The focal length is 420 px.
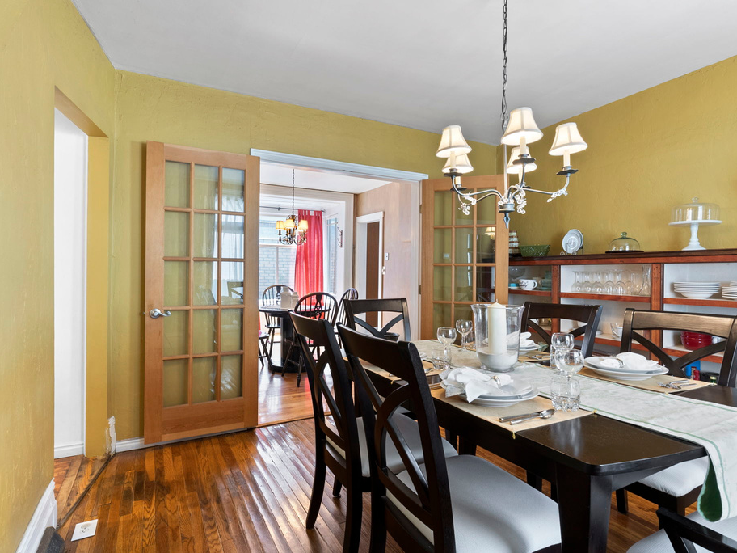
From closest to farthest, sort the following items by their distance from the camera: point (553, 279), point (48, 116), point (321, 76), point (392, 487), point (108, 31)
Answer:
1. point (392, 487)
2. point (48, 116)
3. point (108, 31)
4. point (321, 76)
5. point (553, 279)

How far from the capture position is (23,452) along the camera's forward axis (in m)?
1.55

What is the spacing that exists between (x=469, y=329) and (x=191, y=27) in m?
2.24

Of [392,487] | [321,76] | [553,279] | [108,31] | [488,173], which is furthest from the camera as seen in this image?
[488,173]

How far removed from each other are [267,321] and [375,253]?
7.49 ft

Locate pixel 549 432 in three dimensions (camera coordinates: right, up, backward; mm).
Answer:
(468, -404, -1089)

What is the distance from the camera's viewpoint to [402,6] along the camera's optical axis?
2.14 metres

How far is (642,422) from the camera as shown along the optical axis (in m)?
1.17

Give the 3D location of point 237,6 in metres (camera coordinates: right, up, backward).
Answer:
(-0.68, 1.39, -2.13)

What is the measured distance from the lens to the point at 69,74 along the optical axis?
2.02m

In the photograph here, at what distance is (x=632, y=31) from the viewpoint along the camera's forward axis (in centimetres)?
238

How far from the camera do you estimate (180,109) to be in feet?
9.65

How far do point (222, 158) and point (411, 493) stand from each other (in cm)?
258

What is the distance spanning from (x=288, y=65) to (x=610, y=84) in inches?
90.5

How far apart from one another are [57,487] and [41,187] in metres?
1.61

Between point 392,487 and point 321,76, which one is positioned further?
point 321,76

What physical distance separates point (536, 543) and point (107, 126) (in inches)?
120

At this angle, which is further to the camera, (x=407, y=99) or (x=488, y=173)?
(x=488, y=173)

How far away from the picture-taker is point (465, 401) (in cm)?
132

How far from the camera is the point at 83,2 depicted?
2076 mm

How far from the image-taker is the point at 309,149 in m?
3.40

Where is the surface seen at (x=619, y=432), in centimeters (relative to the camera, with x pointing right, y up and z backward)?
(65, -41, -110)

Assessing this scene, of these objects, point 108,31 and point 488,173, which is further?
point 488,173
